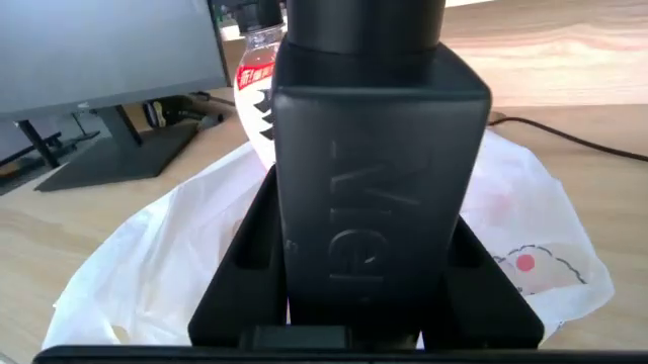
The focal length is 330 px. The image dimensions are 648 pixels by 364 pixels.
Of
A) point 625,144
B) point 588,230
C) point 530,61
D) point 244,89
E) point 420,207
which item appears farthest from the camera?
point 530,61

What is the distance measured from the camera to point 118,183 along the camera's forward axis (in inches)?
21.12

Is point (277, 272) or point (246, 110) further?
point (246, 110)

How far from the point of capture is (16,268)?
38.8cm

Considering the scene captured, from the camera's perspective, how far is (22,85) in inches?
21.11

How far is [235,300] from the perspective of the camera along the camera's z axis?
0.071 metres

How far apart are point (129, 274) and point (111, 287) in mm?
14

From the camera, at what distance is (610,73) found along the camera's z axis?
1.370 feet

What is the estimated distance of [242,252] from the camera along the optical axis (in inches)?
3.34

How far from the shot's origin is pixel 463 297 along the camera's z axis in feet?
0.239

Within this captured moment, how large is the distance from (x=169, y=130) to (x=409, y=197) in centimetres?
69.6

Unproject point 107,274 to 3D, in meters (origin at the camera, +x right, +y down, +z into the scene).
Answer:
(-0.149, 0.062, 0.226)

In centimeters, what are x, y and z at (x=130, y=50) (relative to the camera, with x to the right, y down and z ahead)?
(-29.1, -20.1, 49.2)

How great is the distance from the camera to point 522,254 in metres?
0.221

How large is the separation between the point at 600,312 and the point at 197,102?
27.84 inches

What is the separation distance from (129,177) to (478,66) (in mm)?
555

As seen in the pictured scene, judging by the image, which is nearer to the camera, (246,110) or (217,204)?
(246,110)

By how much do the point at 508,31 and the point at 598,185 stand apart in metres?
0.231

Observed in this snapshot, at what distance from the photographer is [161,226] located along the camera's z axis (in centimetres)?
26.5

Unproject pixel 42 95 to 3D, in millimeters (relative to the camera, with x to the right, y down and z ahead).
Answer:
(-464, -146, 539)

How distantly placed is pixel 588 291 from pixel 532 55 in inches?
14.27

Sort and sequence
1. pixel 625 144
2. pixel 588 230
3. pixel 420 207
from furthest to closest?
pixel 625 144 → pixel 588 230 → pixel 420 207

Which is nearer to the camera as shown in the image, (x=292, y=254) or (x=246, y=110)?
(x=292, y=254)
